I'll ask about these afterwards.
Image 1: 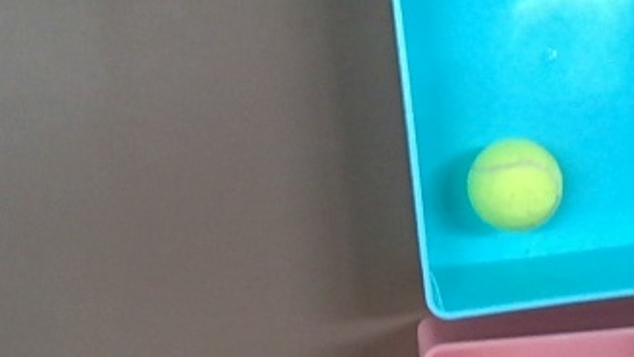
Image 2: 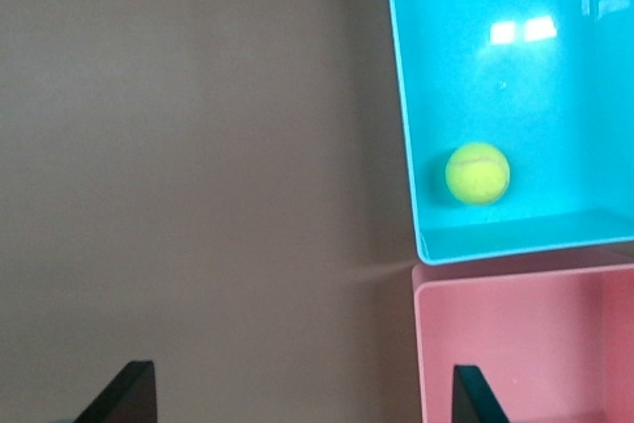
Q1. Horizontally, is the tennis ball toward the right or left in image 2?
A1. right

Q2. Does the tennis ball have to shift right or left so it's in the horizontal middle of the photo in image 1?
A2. left

